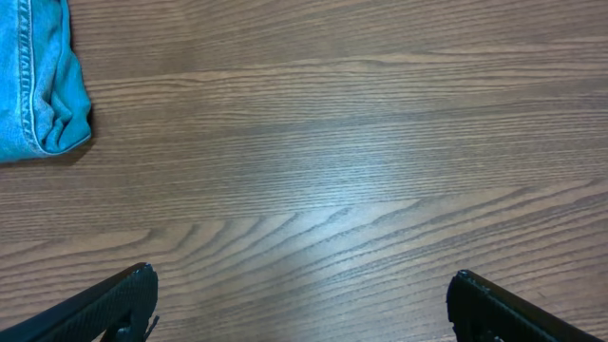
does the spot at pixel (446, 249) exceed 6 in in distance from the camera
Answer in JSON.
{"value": true}
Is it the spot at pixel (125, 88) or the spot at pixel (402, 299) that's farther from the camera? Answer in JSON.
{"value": "spot at pixel (125, 88)"}
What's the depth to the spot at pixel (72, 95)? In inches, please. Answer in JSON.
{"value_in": 11.8}
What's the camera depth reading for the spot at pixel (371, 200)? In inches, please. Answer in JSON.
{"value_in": 11.5}
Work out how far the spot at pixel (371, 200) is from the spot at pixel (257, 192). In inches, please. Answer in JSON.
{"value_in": 4.2}
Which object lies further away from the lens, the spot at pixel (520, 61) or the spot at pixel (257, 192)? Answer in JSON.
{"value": "spot at pixel (520, 61)"}
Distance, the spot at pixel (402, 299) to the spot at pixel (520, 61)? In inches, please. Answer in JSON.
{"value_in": 11.4}
